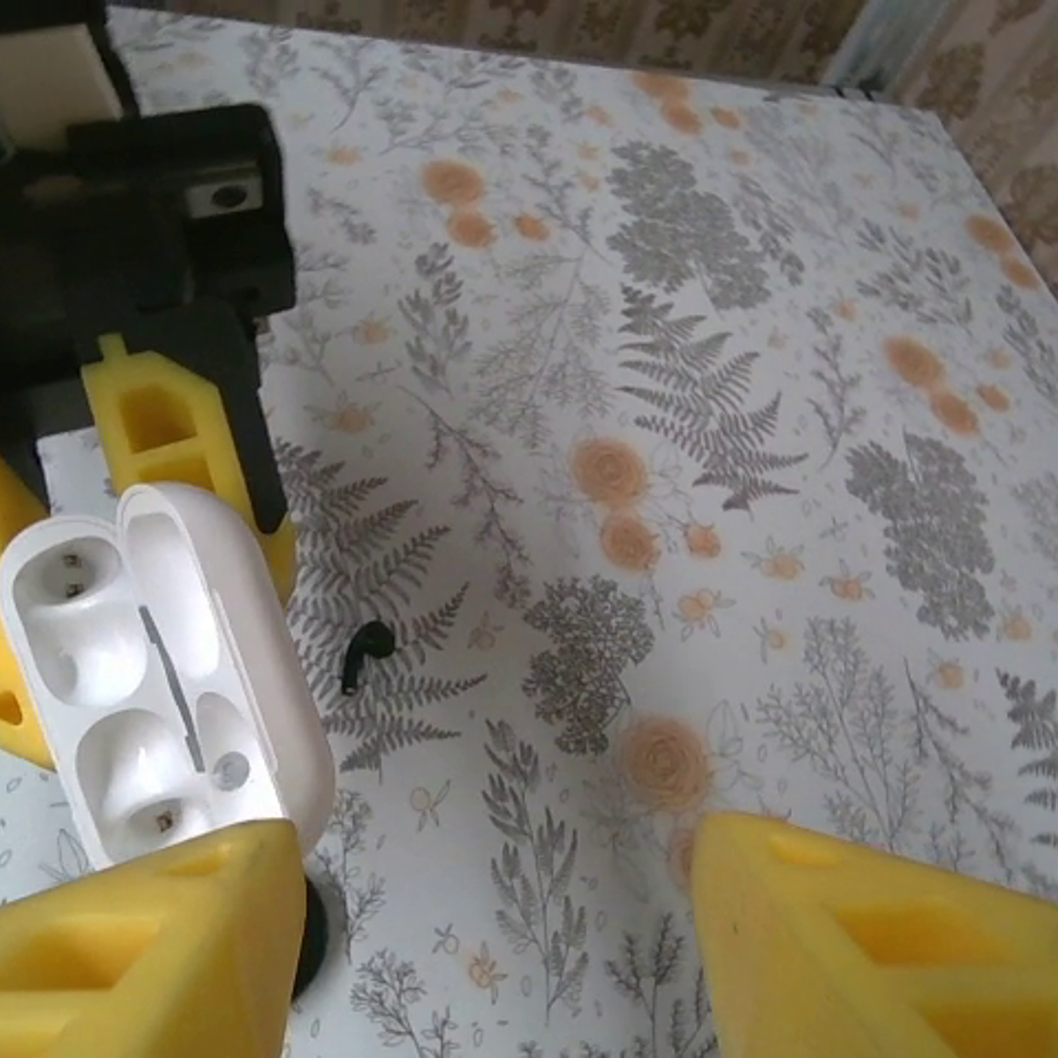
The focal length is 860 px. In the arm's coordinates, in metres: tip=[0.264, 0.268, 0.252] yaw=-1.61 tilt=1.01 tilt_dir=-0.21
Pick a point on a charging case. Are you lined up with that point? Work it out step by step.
Charging case: pixel (146, 622)
Where the gripper would land if lowered straight down: (317, 994)
Error right in the image ≈ -0.045 m
Error up in the image ≈ 0.037 m
Image right, in the arm's axes = (cos(yaw), sin(yaw)) = (cos(-1.61), sin(-1.61)) = (-0.039, -0.999)
Image up, in the arm's axes = (-sin(yaw), cos(yaw)) = (0.999, -0.039)
Move = error right * image right + error up * image up = -0.045 * (-0.039, -0.999) + 0.037 * (0.999, -0.039) = (0.039, 0.044) m
Target = tip + move = (0.264, 0.268) + (0.039, 0.044) = (0.303, 0.312) m
Length of the move = sqrt(0.039^2 + 0.044^2) = 0.059 m
Lined up (within 0.02 m)? 0.059 >= 0.02, so no
